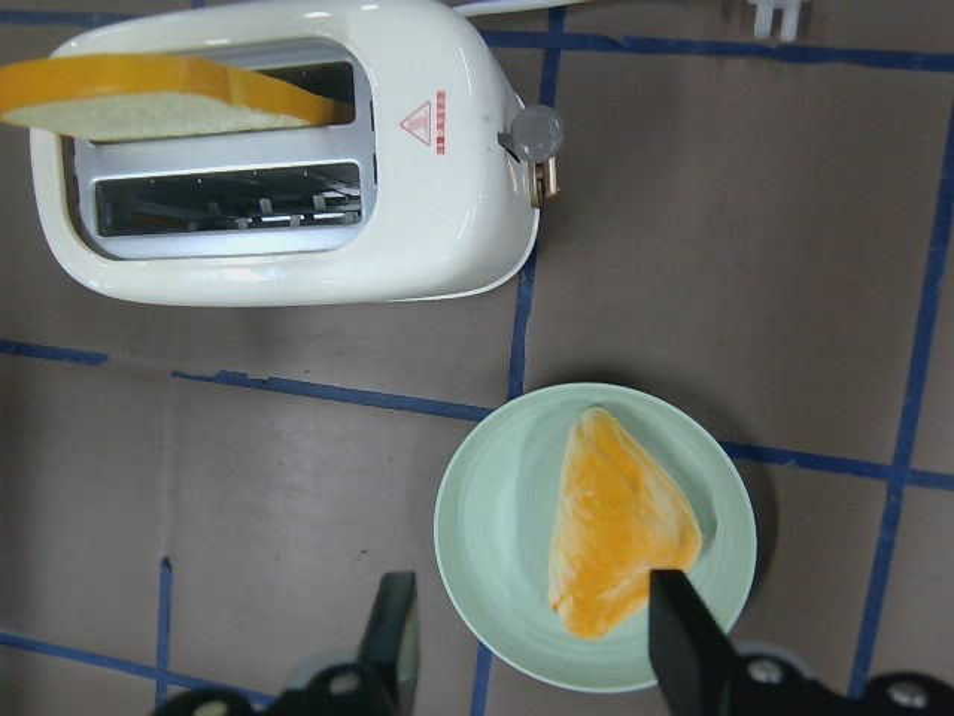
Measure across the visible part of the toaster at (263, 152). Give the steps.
Actual span: about 23.6 cm
Endpoints: (32, 152), (555, 152)
Span in the image = 555 - 32 = 523 px
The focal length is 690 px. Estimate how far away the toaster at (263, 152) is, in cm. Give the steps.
Depth = focal length * actual span / span in the image = 690 * 23.6 / 523 = 31.1 cm
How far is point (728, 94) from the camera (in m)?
0.410
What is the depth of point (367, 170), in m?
0.292
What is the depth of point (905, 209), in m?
0.400
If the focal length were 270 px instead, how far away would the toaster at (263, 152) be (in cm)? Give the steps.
Depth = focal length * actual span / span in the image = 270 * 23.6 / 523 = 12.2 cm
